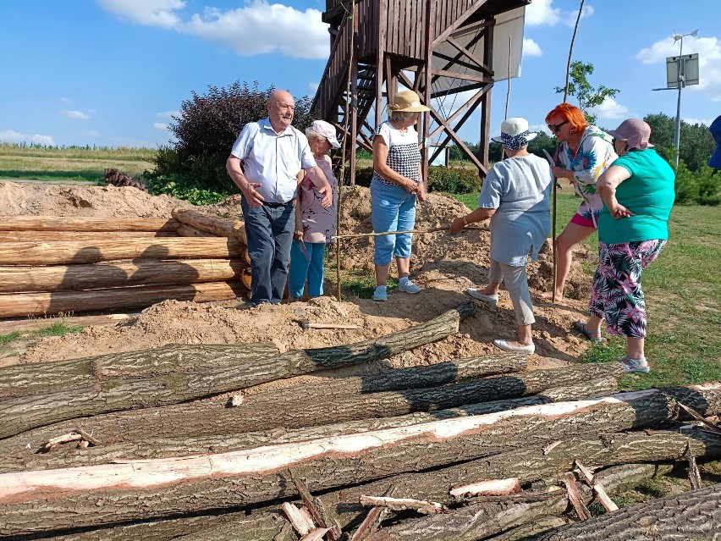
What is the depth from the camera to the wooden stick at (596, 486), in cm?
255.4
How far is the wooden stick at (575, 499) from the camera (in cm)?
247.5
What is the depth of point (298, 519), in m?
2.174
